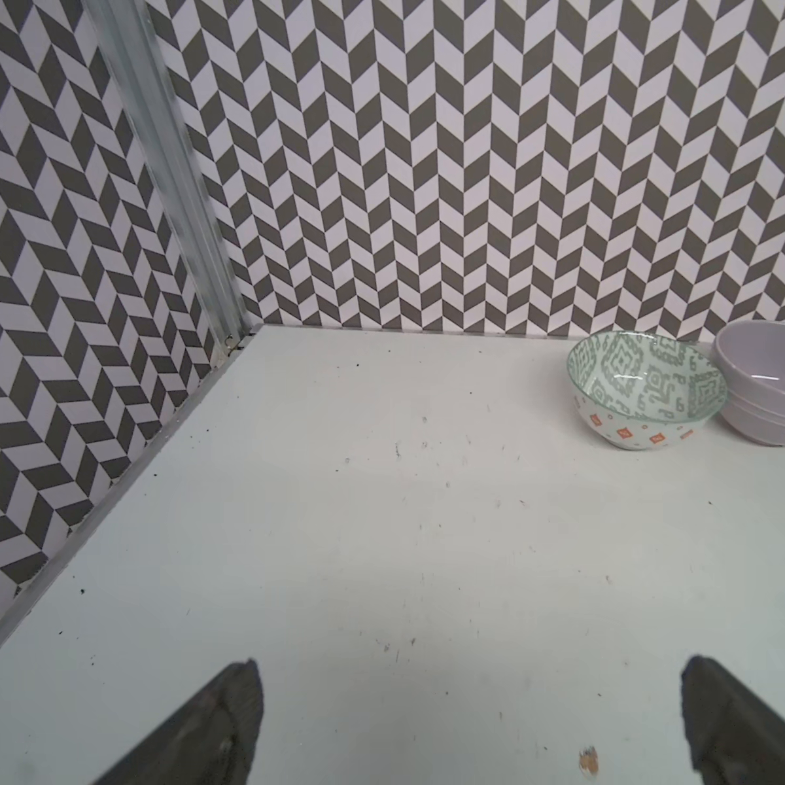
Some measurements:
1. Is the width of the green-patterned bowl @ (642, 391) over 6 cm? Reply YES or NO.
YES.
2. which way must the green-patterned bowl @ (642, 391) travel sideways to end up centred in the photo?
Left.
